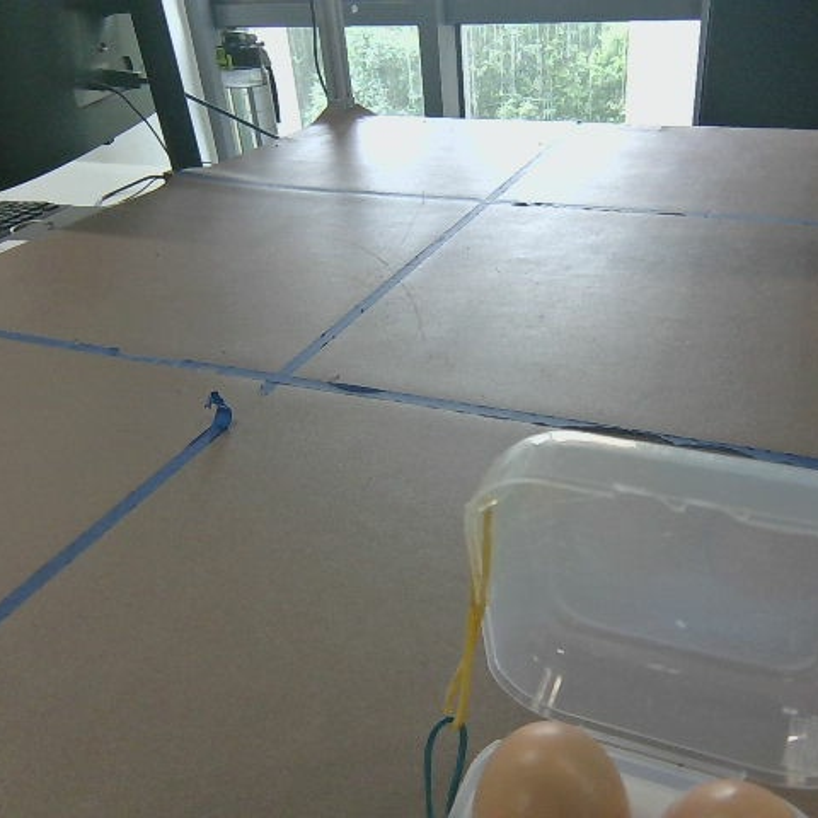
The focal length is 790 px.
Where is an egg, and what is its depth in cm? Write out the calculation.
Pixel: (546, 771)
Edges: (484, 769), (616, 769)
Span in the image = 616 − 484 = 132 px
True span ≈ 3.5 cm
Distance from the camera = focal length × true span / span in the image = 790 × 3.5 / 132 = 20.9 cm
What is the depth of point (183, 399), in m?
0.50
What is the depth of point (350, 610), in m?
0.34
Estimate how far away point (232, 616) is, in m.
0.34
